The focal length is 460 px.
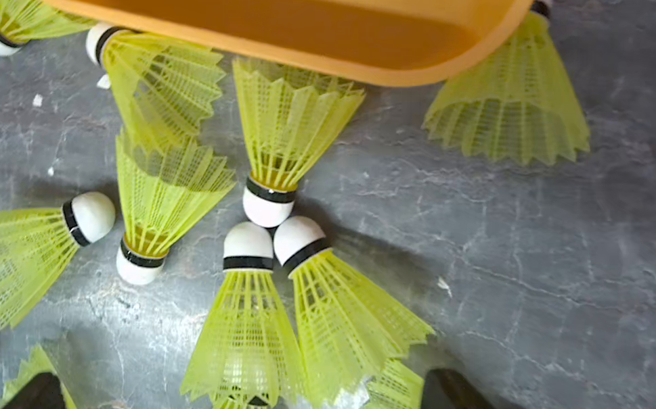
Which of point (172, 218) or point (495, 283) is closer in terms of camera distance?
point (172, 218)

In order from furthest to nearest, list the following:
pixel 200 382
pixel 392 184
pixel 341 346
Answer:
pixel 392 184 > pixel 200 382 > pixel 341 346

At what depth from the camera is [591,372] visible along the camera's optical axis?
25.5cm

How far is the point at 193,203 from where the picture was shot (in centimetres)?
21.4

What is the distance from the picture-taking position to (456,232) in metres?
0.253

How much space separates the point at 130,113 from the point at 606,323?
245 mm

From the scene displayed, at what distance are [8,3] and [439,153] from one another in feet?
0.802

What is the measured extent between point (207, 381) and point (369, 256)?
102mm

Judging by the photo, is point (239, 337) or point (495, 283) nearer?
point (239, 337)

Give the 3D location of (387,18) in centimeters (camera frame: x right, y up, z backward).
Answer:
(3.0, 9.2, -24.2)

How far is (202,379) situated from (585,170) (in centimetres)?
20.9

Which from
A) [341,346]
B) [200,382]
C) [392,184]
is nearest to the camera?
[341,346]

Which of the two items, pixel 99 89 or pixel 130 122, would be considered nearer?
pixel 130 122

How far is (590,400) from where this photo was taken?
255 millimetres

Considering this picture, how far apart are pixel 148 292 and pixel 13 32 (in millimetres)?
166

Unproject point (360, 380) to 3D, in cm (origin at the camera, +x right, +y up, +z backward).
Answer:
(1.0, -6.5, -20.1)

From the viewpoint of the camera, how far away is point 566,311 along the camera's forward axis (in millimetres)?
253

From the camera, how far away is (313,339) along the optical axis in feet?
0.710

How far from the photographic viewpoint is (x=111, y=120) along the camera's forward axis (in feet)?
0.844

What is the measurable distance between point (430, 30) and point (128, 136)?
0.537 ft

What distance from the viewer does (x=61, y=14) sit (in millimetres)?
208

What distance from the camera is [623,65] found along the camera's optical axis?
24.3 centimetres

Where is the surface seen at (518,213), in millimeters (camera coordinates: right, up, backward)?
(90, -2, -250)
